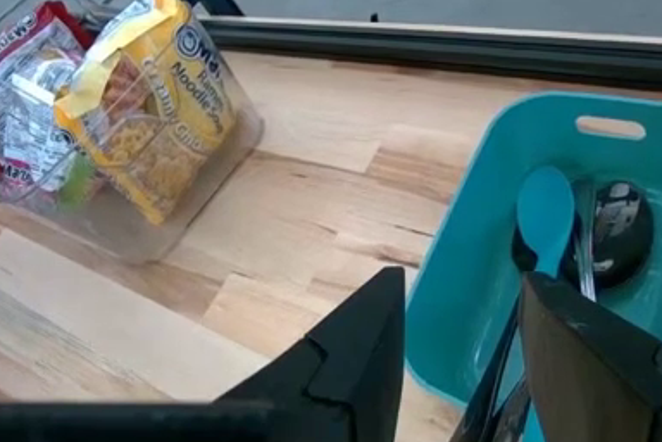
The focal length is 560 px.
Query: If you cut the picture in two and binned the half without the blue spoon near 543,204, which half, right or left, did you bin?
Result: left
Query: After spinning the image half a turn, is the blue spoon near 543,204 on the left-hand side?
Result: yes
